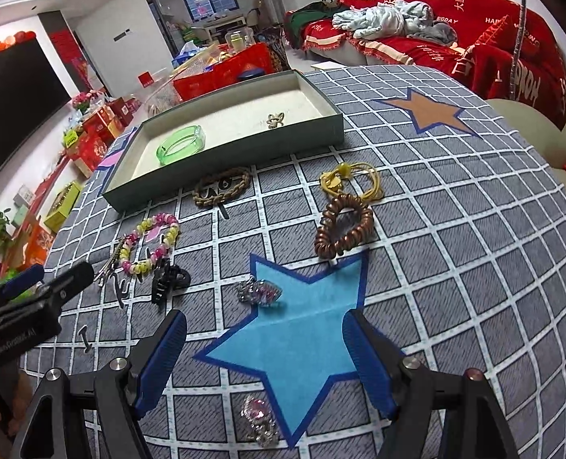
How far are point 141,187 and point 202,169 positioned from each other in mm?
77

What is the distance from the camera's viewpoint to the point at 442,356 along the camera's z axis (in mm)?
116

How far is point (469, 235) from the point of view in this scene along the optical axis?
0.528ft

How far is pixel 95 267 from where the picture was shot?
0.715ft

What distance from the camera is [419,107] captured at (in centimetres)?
29.2

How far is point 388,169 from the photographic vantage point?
0.220 m

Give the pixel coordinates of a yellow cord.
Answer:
(351, 180)

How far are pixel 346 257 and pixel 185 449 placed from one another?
0.580 feet

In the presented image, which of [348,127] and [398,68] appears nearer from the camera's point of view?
[348,127]

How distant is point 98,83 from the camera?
95.06 inches

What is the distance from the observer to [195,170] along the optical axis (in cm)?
25.0

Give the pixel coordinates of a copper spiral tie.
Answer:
(345, 226)

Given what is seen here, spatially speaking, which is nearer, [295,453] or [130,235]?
[295,453]

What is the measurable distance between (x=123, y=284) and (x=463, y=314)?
11.12 inches

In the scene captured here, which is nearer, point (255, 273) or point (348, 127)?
point (255, 273)

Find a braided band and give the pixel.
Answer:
(222, 186)

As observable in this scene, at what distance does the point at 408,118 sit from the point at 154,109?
2.508 ft

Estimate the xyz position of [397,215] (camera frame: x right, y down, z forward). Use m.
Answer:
(0.093, -0.013, 0.187)

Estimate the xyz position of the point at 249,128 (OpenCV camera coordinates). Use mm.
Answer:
(-42, -136, 311)

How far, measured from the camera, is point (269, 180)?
240 millimetres
